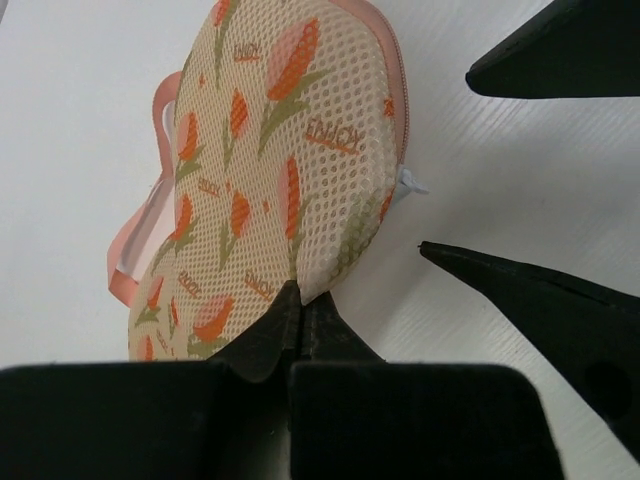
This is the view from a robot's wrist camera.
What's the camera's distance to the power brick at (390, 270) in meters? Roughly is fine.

not in frame

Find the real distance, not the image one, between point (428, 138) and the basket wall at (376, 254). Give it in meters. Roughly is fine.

not in the image

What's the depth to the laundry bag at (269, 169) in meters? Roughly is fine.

approximately 0.15 meters

